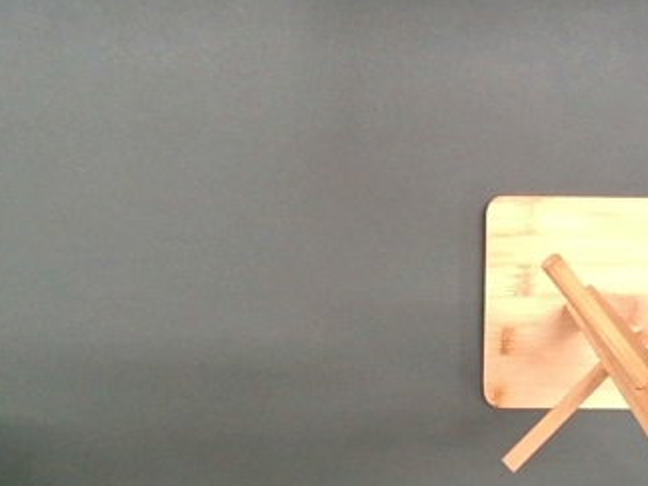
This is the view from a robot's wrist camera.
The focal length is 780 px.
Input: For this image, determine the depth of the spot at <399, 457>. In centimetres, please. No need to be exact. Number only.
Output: 60
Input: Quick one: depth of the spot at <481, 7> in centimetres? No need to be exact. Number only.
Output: 55
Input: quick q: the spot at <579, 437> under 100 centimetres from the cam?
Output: yes
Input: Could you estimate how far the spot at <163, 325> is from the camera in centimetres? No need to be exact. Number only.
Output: 62
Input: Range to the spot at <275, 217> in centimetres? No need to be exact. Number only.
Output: 59
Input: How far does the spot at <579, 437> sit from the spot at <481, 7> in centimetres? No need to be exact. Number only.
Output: 33
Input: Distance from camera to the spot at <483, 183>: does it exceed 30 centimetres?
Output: yes
